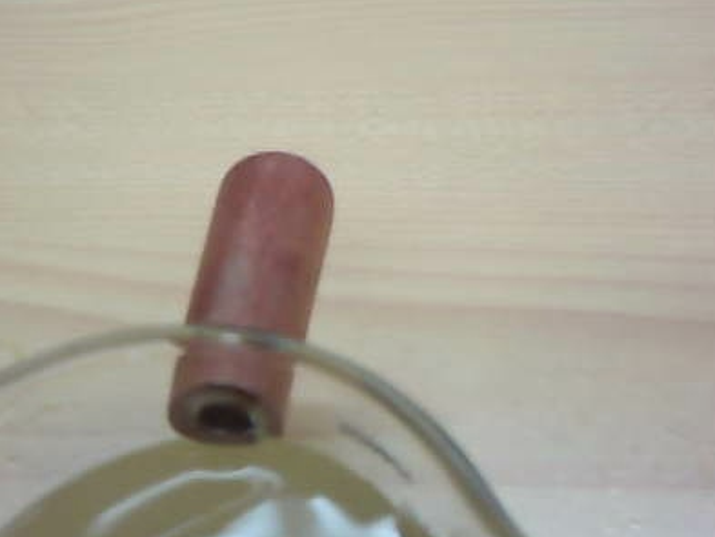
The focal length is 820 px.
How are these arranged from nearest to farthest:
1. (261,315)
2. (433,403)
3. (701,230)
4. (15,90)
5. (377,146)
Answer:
1. (261,315)
2. (433,403)
3. (701,230)
4. (377,146)
5. (15,90)

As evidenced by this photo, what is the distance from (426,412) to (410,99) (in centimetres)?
9.9

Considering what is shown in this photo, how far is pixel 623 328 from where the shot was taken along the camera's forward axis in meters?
0.16

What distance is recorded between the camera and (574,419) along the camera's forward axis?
0.14 meters

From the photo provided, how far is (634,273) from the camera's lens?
169 mm

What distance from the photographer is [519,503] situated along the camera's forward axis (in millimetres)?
133

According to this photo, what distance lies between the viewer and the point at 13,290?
16.8 centimetres

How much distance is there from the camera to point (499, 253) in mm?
174

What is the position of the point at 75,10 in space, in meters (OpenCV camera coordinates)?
(-0.091, -0.083, 0.258)

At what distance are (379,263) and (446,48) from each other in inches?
3.54

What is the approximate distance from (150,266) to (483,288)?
0.07 m

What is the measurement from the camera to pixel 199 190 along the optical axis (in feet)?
0.62

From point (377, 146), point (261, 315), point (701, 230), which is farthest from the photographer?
point (377, 146)

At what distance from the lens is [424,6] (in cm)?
25.3

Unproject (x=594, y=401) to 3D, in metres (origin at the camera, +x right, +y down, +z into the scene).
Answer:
(0.040, 0.023, 0.147)

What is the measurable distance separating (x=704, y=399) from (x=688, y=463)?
14 mm

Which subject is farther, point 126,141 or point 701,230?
point 126,141

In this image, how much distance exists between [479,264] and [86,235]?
0.281 feet

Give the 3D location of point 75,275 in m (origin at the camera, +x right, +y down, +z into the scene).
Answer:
(-0.060, 0.002, 0.171)

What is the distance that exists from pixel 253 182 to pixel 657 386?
0.263 feet

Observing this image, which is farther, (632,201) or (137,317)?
(632,201)

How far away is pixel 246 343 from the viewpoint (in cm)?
10.2

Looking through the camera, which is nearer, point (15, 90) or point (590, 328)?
point (590, 328)
